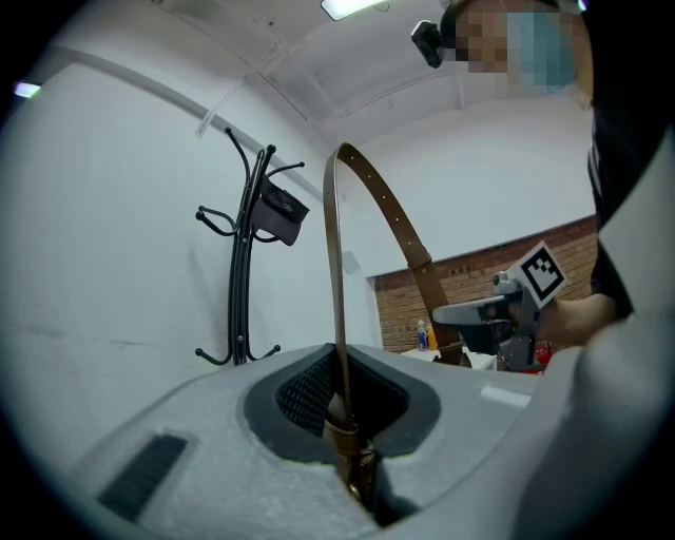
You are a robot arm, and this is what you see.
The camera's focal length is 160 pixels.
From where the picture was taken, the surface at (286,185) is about 1.04 m away.
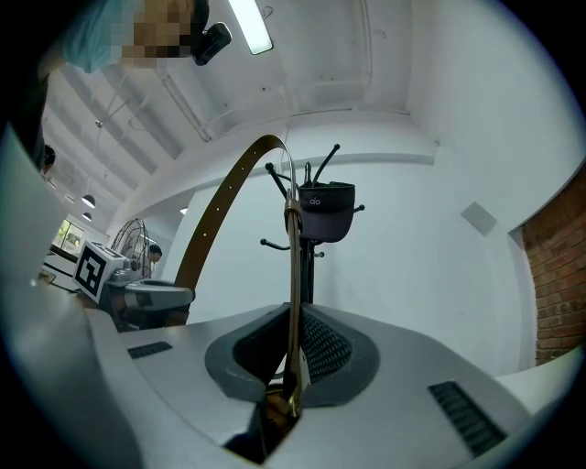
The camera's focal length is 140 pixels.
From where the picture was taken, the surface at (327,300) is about 0.59 m away.
